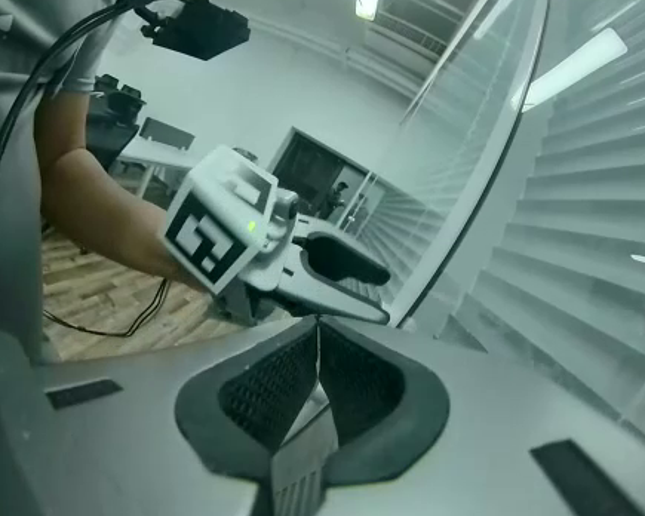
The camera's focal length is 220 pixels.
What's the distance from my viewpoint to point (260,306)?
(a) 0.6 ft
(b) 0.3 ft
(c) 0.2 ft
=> a
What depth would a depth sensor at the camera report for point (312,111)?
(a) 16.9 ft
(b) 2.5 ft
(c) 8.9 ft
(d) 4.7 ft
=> c
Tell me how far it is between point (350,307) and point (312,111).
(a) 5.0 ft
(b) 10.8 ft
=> b
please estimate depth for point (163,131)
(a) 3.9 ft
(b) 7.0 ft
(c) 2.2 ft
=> b
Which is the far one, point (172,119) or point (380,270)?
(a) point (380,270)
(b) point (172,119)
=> b
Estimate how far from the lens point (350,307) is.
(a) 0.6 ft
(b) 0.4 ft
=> a
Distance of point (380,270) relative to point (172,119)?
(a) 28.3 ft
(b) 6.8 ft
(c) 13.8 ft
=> c
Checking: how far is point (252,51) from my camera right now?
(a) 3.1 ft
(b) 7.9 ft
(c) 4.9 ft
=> b
